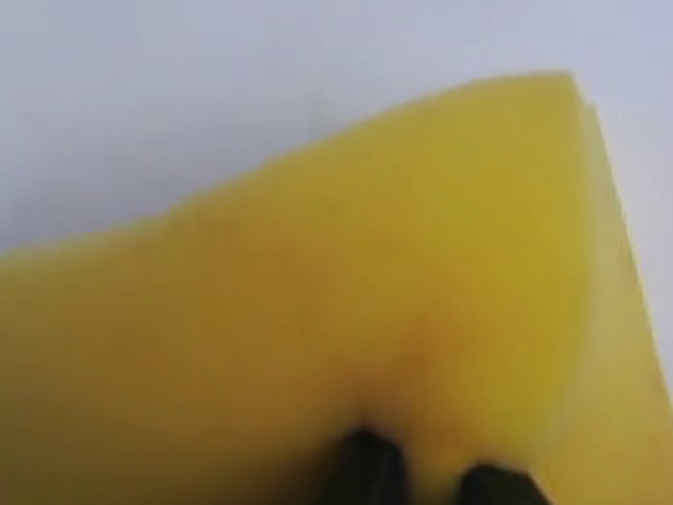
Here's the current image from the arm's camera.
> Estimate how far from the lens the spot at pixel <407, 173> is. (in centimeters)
Looks like 13.1 cm.
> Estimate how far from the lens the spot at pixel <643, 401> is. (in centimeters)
Looks like 14.1 cm.
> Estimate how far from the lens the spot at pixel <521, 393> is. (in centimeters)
Looks like 12.2 cm.
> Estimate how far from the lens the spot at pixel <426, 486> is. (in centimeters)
Looks like 10.1 cm.
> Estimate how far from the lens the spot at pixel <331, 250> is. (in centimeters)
Looks like 12.8 cm.
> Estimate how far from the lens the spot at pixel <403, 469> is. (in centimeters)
Looks like 10.5 cm.
